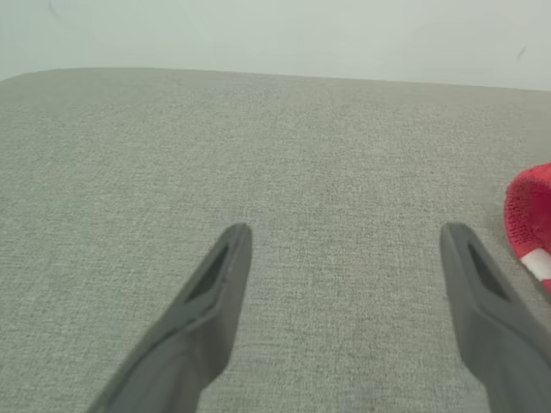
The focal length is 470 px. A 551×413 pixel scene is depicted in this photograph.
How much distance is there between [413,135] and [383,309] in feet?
0.561

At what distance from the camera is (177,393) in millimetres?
73

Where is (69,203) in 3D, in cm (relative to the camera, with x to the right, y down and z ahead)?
(-12.0, -0.1, 29.3)

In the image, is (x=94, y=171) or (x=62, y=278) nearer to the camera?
(x=62, y=278)

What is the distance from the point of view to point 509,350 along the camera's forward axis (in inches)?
2.88

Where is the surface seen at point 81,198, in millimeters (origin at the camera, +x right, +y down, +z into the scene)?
(-115, -4, 297)

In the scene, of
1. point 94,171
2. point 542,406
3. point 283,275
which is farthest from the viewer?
point 94,171

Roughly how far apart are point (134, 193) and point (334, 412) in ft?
0.594

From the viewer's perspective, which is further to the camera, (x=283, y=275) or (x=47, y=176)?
(x=47, y=176)

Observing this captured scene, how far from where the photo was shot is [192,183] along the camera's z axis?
11.88 inches

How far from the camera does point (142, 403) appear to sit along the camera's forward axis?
0.221 feet

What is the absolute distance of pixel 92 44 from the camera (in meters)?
0.639

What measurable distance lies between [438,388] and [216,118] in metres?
0.267

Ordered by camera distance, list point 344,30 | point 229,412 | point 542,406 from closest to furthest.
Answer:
point 542,406, point 229,412, point 344,30

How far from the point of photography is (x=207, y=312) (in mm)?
84

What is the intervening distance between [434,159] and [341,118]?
0.297ft

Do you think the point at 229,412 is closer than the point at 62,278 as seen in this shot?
Yes

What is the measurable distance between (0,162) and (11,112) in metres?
0.094

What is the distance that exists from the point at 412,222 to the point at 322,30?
1.369 feet

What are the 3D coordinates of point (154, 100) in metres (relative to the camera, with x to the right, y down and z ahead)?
(-0.102, -0.091, 0.420)

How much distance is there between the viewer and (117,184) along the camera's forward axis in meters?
0.307

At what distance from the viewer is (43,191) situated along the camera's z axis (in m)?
0.305

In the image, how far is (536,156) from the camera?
12.38 inches
